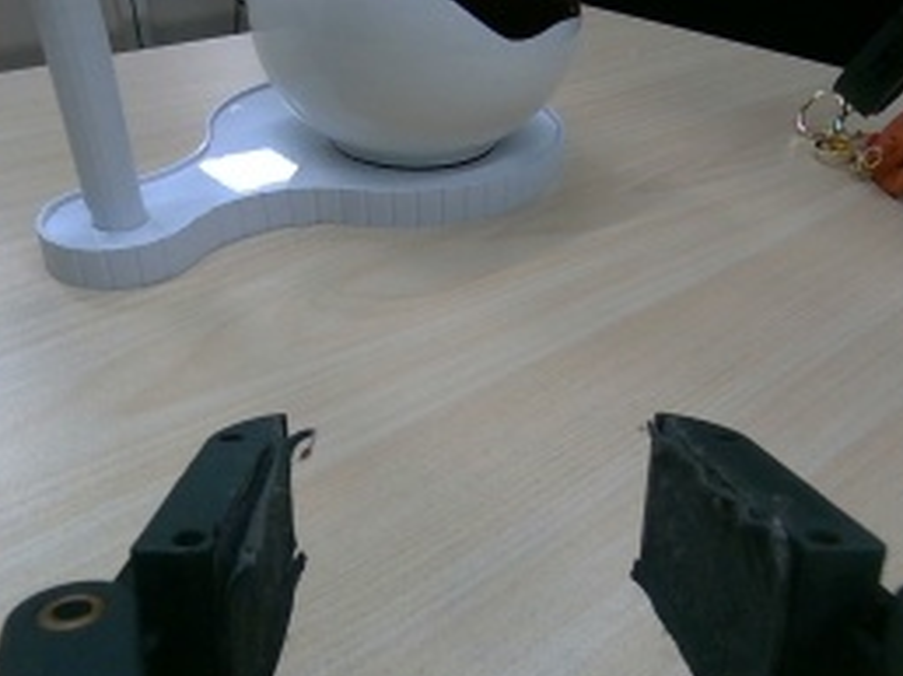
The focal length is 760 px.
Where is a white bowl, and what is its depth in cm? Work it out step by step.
Pixel: (397, 75)
Opposite edges: (274, 82), (554, 82)
Size in the image = 554 - 274 = 280 px
Actual size ~ 10.8 cm
Depth = focal length * actual size / size in the image = 760 * 10.8 / 280 = 29.3 cm
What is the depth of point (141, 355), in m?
0.232
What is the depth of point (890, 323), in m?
0.257
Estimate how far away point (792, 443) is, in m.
0.209
